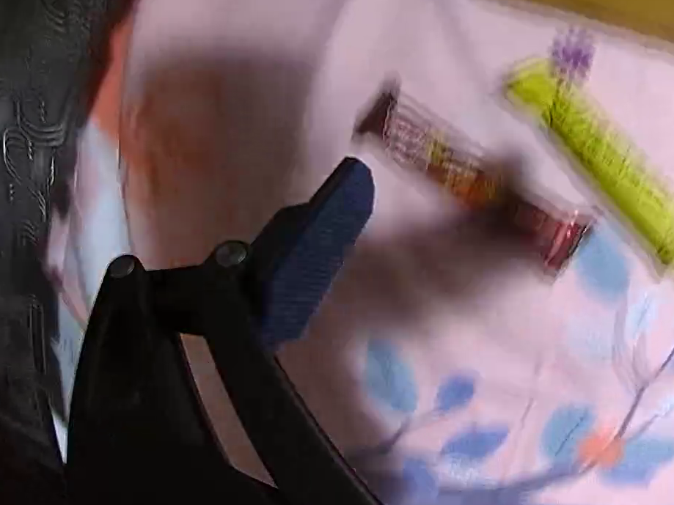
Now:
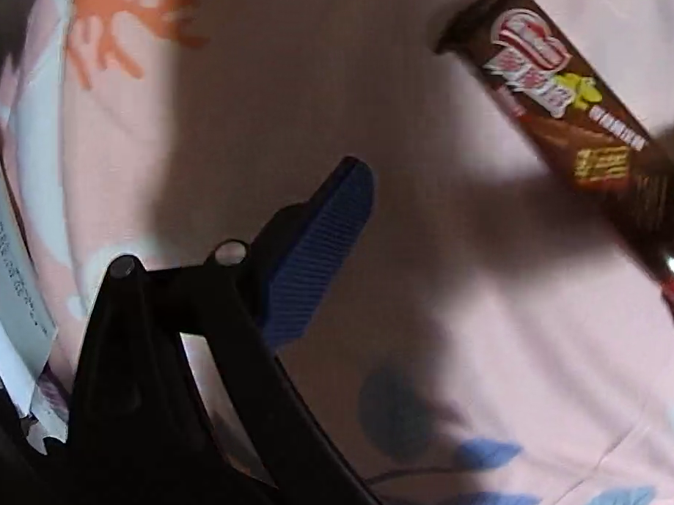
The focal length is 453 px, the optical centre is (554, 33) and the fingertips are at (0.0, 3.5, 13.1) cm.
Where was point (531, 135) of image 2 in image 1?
[427, 175]
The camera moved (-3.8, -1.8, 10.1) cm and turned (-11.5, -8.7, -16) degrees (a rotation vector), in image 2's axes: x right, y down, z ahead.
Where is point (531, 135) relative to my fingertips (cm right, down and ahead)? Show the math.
Match in image 1: (427, 175)
Lens distortion: too large to triangulate
Depth ≈ 11.8 cm
Right of the camera = (x - centre x) · depth / focal length = (531 - 554) · 11.8 / 453 = -0.6 cm
Down from the camera = (y - centre y) · depth / focal length = (135 - 33) · 11.8 / 453 = 2.7 cm
Offset = (right, down, depth) - fingertips = (-0.6, 2.7, 11.8) - (0.0, 3.5, 13.1) = (-0.6, -0.8, -1.3) cm
Between the fingers? maybe
